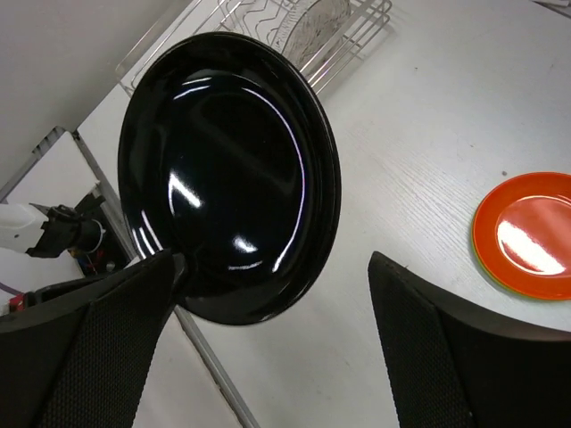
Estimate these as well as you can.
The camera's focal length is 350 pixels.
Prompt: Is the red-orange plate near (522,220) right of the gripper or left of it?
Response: right

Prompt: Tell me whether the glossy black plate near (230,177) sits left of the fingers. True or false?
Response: true

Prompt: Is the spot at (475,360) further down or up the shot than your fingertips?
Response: down

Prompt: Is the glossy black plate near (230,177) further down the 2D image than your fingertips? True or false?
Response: false

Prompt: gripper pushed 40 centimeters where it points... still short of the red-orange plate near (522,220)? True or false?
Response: false

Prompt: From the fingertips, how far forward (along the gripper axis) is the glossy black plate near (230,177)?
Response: ~5.8 centimeters

